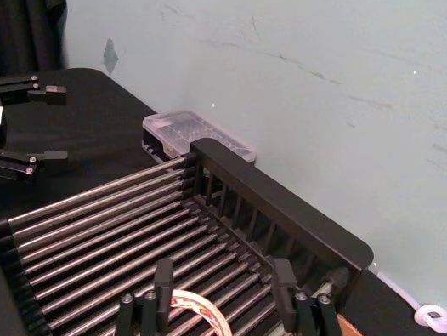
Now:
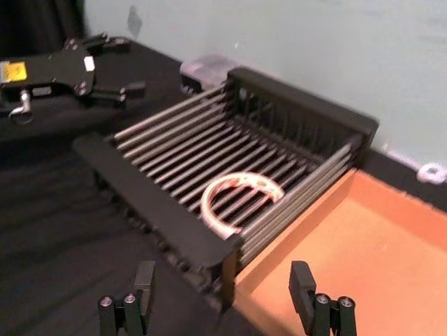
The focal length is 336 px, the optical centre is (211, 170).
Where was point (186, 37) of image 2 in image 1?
[160, 84]
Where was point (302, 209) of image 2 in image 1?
out of view
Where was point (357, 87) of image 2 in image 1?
[348, 186]
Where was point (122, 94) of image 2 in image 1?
[32, 165]
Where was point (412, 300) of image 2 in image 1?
out of view
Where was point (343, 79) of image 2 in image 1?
[332, 173]
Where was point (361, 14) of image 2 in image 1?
[363, 103]
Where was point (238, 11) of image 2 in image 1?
[219, 68]
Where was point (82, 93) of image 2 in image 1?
out of view
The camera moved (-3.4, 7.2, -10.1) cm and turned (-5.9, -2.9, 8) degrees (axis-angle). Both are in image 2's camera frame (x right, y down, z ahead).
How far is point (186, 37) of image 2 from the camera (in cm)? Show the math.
Same point in image 1: (160, 84)
Lens distortion: small
With the camera's turn undone = (160, 84) rotated by (5.9, 2.9, -8) degrees = (162, 54)
Shift in x = 162 - 186 = -24 px
Pixels from centre = 162 - 211 = -49 px
Depth = (focal length * move right - pixels from centre * move ahead) / shift = (336 * (-3.4) - (-49) * (-10.1)) / (-24) = (-1142.4 - 494.9) / (-24) = -1637.3 / (-24) = 68.2 cm
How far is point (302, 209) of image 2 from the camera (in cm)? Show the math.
Same point in image 1: out of view, so can't triangulate
Depth by eye ≈ 33.4 cm
